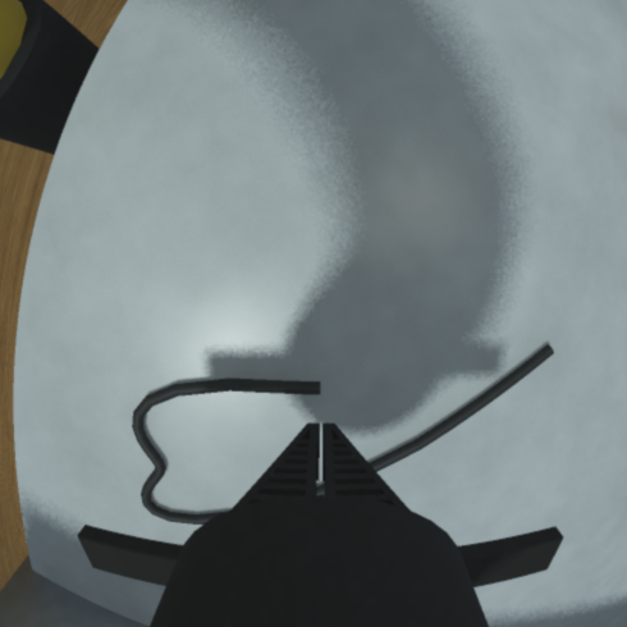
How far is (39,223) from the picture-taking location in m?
0.15

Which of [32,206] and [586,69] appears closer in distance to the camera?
[586,69]

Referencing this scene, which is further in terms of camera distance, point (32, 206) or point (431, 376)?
point (32, 206)

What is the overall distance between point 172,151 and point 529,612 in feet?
1.42

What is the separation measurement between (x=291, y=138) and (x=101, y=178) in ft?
0.30

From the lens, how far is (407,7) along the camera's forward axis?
131mm

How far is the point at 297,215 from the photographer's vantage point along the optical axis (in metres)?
0.15

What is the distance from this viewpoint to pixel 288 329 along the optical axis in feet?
0.52

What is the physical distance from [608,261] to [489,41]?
13.3 centimetres

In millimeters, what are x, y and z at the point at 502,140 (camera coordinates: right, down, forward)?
(89, -83, 144)

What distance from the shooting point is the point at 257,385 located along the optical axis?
0.16m

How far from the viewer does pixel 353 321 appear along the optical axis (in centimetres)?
15.9

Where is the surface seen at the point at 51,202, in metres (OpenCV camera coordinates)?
(-0.130, -0.056, 0.145)

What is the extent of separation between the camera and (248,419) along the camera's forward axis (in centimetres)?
16.6

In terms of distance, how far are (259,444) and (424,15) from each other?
0.23 m

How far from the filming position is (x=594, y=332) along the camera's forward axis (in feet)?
0.53

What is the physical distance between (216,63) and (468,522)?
0.28 meters

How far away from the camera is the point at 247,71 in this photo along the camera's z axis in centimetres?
13.7

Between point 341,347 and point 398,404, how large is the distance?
0.04 metres

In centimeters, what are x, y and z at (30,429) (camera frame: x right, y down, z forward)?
(-17.1, 6.9, 16.6)
